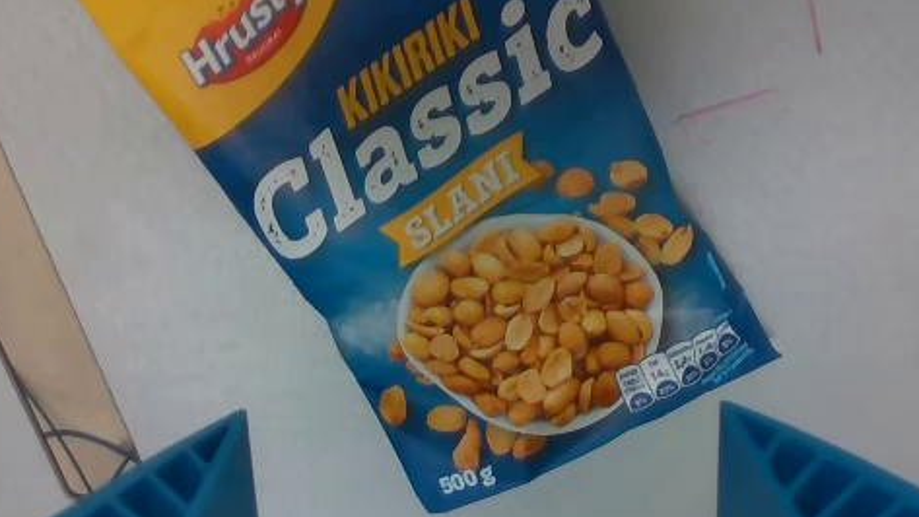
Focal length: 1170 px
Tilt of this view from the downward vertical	20 degrees
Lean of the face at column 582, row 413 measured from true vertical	78 degrees
